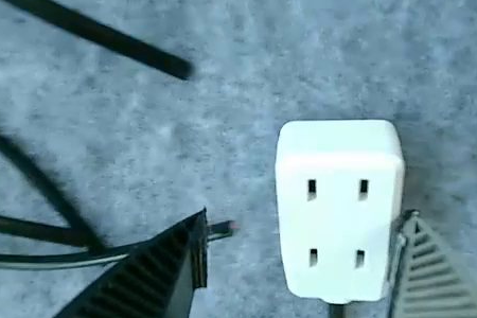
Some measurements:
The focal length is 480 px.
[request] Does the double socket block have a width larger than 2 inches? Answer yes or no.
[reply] No.
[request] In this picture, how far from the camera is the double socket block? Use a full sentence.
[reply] The camera is separated from the double socket block by 4.4 inches.
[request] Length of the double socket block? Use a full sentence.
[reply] Lengthwise, the double socket block comes in at around 2.0 inches.
